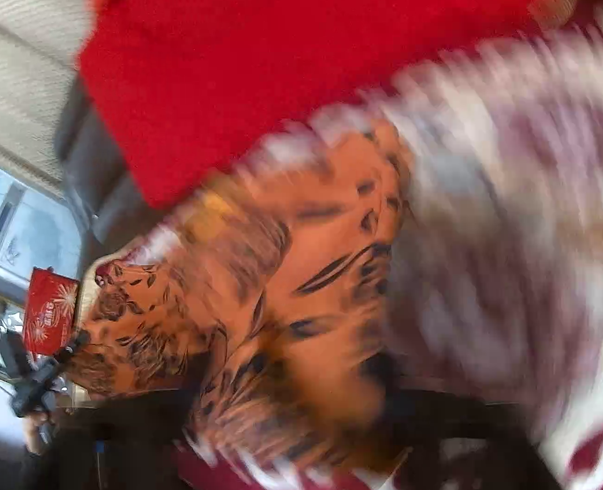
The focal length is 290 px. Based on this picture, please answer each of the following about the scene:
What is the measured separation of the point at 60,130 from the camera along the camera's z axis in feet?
2.117

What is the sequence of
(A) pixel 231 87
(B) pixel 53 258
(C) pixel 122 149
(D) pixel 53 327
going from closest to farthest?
(A) pixel 231 87
(C) pixel 122 149
(D) pixel 53 327
(B) pixel 53 258

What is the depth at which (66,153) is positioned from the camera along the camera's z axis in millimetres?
683

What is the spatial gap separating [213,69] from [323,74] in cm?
17.5

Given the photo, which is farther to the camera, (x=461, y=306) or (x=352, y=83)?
(x=352, y=83)

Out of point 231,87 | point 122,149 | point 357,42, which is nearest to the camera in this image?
point 357,42

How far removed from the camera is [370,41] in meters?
0.279

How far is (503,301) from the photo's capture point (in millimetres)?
133

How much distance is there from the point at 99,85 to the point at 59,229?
95.8 centimetres

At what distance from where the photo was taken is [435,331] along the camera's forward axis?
0.154 metres

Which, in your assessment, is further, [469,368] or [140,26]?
[140,26]

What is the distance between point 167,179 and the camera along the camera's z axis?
0.503 m

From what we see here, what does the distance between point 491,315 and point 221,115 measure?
43.7 centimetres

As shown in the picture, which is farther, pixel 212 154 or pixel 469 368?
pixel 212 154

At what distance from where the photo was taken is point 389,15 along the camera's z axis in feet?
0.816

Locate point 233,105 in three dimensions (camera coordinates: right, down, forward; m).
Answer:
(-0.102, -0.214, 0.394)

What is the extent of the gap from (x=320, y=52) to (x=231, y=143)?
0.201m

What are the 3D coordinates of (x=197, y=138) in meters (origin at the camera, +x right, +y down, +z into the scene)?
(-0.177, -0.183, 0.444)

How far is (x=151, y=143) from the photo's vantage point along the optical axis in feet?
1.543

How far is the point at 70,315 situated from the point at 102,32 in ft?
2.909

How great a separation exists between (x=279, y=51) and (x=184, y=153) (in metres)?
0.249

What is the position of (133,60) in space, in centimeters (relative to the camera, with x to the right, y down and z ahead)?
(-31.1, -34.9, 38.4)

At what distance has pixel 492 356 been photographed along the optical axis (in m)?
0.125
